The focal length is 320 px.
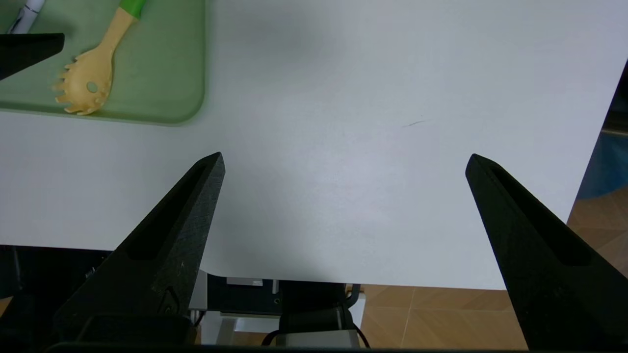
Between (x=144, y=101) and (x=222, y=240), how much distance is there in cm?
15.9

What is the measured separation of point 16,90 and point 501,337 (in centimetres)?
182.9

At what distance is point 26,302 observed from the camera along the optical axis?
360 mm

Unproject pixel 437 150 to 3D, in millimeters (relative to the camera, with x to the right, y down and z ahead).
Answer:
(125, -29, 329)

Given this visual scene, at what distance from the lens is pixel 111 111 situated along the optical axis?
29.6 centimetres

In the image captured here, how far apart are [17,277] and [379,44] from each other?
1.952 feet

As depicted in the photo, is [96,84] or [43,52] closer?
[43,52]

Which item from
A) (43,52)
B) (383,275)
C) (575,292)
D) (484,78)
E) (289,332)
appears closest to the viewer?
(575,292)

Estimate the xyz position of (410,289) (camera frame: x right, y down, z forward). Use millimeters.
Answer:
(398, 474, 1349)

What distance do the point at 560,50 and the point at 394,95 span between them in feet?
0.549

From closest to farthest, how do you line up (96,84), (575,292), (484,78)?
(575,292)
(96,84)
(484,78)

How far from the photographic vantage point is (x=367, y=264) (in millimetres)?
364

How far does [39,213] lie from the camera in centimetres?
32.1

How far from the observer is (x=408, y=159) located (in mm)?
329

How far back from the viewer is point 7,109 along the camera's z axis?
284 mm

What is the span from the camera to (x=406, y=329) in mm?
1411

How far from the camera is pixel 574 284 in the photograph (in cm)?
6.8

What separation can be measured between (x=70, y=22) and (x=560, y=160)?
495 millimetres

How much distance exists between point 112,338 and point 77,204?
0.336 metres

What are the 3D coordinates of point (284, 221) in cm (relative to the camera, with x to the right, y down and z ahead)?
(-3.5, 4.6, 34.1)

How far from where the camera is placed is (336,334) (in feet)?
1.094

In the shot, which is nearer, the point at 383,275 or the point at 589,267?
the point at 589,267

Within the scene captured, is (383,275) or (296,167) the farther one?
(383,275)
